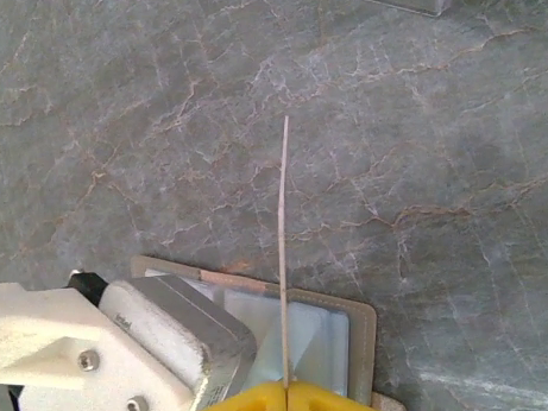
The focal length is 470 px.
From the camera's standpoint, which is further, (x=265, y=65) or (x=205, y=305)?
(x=265, y=65)

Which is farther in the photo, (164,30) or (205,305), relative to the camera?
(164,30)

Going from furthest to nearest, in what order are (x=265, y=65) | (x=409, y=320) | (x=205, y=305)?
1. (x=265, y=65)
2. (x=409, y=320)
3. (x=205, y=305)

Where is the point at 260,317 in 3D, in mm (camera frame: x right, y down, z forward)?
(-6, 55, 227)

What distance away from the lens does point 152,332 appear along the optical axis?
0.382ft

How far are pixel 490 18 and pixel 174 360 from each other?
0.150 m

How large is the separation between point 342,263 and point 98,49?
20.2 centimetres

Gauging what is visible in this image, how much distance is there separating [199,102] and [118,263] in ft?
0.413

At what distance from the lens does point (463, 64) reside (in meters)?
0.167

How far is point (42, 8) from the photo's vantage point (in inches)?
12.62

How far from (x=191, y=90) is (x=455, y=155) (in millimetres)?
140

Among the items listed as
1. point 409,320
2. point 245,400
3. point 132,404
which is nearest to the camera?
point 245,400

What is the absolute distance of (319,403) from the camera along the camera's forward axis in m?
0.079

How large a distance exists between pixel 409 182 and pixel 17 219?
0.327 m

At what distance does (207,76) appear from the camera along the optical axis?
24.0cm

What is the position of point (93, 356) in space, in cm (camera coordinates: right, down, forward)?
(-4.7, 3.9, 12.0)

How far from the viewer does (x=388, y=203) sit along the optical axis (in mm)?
189

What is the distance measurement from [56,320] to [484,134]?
149 millimetres

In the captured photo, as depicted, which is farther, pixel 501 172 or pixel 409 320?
pixel 409 320

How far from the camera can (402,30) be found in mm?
178

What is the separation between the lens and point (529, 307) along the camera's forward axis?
161mm

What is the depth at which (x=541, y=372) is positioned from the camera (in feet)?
0.529

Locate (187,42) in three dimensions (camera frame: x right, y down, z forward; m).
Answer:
(-0.045, -0.084, 0.245)
